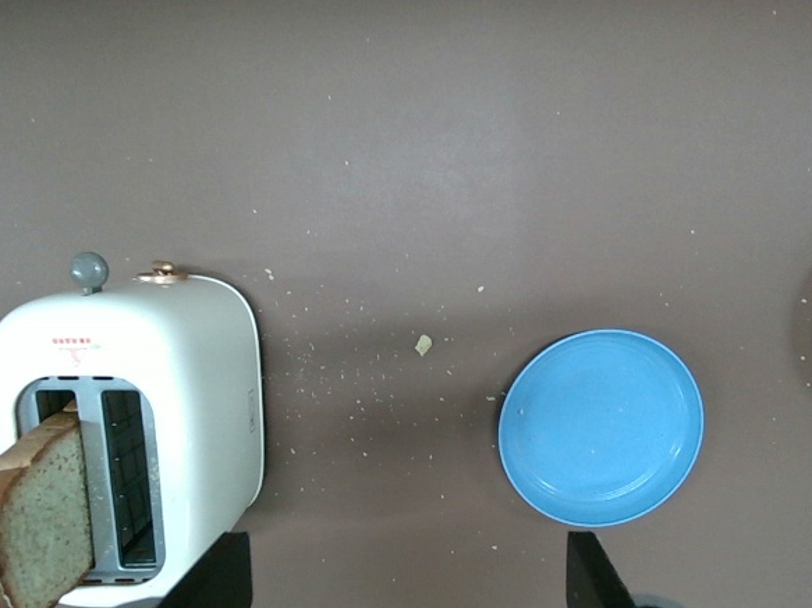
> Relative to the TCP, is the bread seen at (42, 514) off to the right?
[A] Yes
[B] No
B
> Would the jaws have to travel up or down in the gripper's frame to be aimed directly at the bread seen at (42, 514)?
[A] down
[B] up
A
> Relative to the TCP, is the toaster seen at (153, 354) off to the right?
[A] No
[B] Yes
A
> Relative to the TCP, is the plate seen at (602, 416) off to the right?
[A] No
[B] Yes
B
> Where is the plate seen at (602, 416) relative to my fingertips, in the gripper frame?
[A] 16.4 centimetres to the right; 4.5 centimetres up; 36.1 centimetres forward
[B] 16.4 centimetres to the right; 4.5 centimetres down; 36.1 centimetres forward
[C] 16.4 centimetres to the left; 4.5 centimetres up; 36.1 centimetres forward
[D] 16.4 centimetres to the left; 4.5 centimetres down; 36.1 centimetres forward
B
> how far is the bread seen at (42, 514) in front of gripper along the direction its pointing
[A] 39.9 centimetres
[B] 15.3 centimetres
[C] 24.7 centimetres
B
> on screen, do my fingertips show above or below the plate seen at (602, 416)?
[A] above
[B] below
B
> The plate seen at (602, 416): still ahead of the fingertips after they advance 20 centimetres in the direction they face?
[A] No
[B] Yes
B
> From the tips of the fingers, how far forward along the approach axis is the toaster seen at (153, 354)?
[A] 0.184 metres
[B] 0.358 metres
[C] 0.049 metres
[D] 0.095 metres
A
